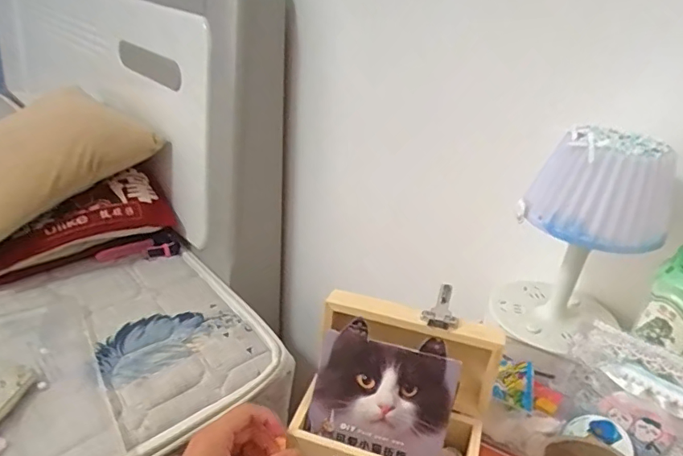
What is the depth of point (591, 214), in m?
0.418
